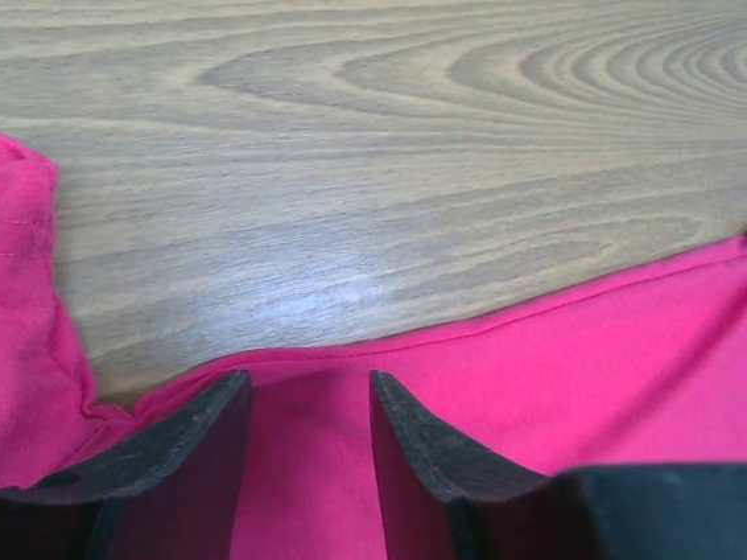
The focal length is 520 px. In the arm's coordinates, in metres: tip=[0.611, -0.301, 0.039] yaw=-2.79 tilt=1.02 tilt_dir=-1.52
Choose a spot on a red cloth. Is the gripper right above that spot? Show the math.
Red cloth: at (617, 369)
Spot straight below the gripper: (294, 379)
Gap right in the picture ≈ 0.149 m
Gap up in the picture ≈ 0.000 m
Picture right, in the arm's axes = (cos(yaw), sin(yaw)) = (cos(-2.79), sin(-2.79)) = (-0.939, -0.344)
Picture up, in the arm's axes = (-sin(yaw), cos(yaw)) = (0.344, -0.939)
Move = gap right * picture right + gap up * picture up = 0.149 * (-0.939, -0.344) + 0.000 * (0.344, -0.939) = (-0.140, -0.051) m
Goal = tip + move = (0.611, -0.301) + (-0.140, -0.051) = (0.471, -0.352) m
Distance to move = sqrt((-0.140)^2 + (-0.051)^2) = 0.149 m
Lined up (within 0.02 m)? 0.149 >= 0.02, so no
